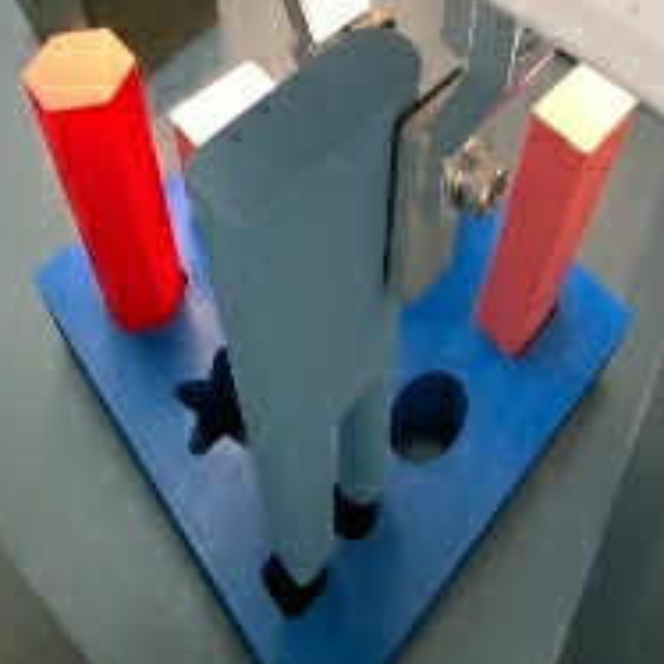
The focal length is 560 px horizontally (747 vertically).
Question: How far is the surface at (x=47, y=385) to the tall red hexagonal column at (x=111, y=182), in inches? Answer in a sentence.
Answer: The surface at (x=47, y=385) and the tall red hexagonal column at (x=111, y=182) sit about 5.6 in from each other.

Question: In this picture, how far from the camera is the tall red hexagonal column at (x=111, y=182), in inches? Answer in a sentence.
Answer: The tall red hexagonal column at (x=111, y=182) is at a depth of 8.9 in.

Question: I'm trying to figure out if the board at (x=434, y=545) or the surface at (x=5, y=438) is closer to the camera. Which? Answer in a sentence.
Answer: From the camera's viewpoint, the closer of the board at (x=434, y=545) and the surface at (x=5, y=438) is the board at (x=434, y=545).

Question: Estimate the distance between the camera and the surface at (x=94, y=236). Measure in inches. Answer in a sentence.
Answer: The z-distance from the camera to the surface at (x=94, y=236) is 9.5 in.

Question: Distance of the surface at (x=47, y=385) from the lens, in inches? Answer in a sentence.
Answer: In camera coordinates, the surface at (x=47, y=385) has a depth of 12.7 in.

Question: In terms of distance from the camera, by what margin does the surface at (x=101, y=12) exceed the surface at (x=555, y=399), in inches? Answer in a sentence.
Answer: The range offset of the surface at (x=101, y=12) beyond the surface at (x=555, y=399) is 5.0 in.

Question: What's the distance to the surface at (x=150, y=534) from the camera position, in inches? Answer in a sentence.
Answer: In this image, the depth of the surface at (x=150, y=534) is roughly 11.3 in.

